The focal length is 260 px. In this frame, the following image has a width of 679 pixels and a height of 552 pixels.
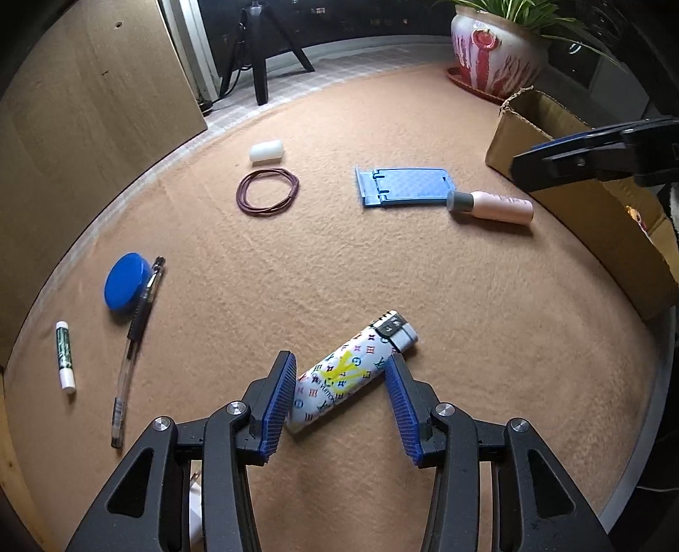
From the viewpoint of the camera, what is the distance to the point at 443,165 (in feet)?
0.647

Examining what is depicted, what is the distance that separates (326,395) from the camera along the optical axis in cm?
11.8

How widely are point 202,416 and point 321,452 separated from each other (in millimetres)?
71

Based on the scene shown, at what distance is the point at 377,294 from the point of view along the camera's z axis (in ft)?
0.493

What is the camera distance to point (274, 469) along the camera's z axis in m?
0.111

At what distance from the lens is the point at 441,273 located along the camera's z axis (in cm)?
15.4

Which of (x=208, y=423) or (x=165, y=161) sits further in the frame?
(x=165, y=161)

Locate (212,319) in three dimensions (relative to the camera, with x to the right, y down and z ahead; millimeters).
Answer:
(-79, 18, 148)

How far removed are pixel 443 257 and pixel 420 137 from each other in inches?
5.52

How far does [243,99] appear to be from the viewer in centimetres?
28.7

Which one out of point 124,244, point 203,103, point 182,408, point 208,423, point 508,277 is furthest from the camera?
point 203,103

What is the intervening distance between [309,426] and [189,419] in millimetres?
74

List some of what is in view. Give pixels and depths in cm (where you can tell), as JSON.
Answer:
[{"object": "white lighter", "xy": [352, 369], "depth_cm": 12.2}, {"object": "cardboard box", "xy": [594, 221]}]

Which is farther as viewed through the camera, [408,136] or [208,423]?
[408,136]

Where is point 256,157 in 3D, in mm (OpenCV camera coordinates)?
(-74, -117, 201)

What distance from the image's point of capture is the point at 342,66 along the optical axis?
1.087 feet

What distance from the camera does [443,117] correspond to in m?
0.236

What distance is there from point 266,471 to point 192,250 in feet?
0.514
